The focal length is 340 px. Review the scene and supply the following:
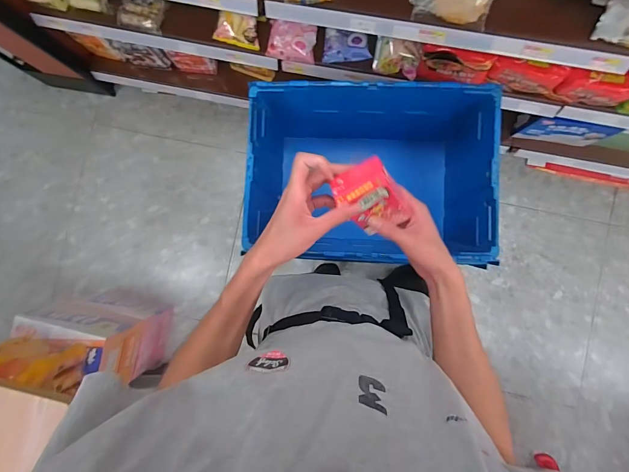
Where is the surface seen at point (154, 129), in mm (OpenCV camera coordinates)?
(-709, -475, 1496)

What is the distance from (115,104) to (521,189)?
1761 mm

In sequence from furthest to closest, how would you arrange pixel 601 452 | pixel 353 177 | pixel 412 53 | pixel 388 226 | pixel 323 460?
pixel 601 452, pixel 412 53, pixel 388 226, pixel 353 177, pixel 323 460

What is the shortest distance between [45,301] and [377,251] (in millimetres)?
1489

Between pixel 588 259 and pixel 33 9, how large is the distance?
2.21m

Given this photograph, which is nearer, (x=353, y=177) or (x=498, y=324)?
(x=353, y=177)

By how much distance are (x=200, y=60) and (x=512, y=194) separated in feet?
4.41

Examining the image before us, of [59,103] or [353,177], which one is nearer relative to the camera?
[353,177]

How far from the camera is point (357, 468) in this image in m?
0.24

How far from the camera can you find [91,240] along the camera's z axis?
1.50 metres

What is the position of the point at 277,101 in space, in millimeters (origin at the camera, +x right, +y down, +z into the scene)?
(-94, -348, 863)

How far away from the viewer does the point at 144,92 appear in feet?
4.75

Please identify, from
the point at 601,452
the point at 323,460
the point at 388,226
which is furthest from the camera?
the point at 601,452

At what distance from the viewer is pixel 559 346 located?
138.5cm

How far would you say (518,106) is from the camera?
101.1cm

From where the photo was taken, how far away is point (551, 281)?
1.39m

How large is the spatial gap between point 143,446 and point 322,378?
149mm

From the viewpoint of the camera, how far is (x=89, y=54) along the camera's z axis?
4.285 ft

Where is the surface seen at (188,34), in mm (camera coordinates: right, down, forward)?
(-402, -644, 1064)

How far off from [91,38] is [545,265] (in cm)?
197.3

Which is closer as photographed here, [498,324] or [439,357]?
[439,357]

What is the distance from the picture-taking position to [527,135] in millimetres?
1210

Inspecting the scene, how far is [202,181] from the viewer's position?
148.9 cm
